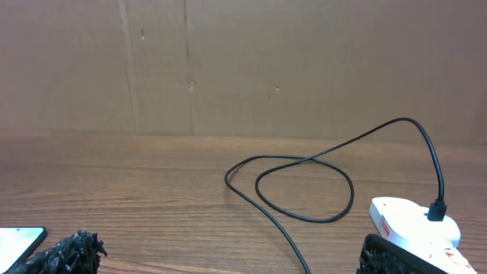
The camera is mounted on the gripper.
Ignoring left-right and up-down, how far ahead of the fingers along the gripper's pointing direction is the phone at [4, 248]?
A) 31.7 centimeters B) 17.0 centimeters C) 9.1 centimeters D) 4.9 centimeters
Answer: B) 17.0 centimeters
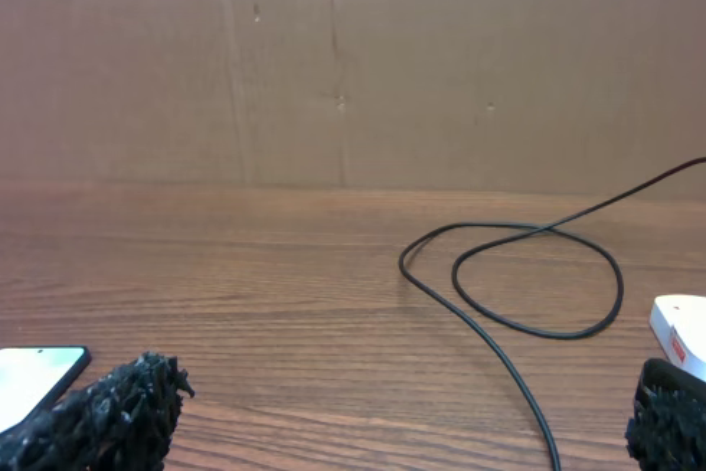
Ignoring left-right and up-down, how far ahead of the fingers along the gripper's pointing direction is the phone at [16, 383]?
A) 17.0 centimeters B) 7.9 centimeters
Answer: A) 17.0 centimeters
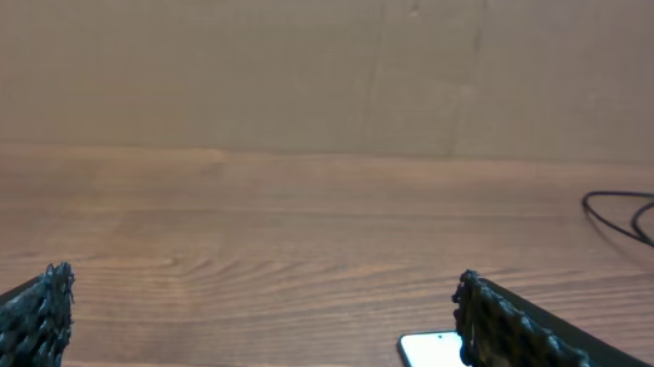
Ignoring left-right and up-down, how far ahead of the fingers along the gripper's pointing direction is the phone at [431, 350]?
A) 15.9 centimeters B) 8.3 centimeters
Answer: A) 15.9 centimeters
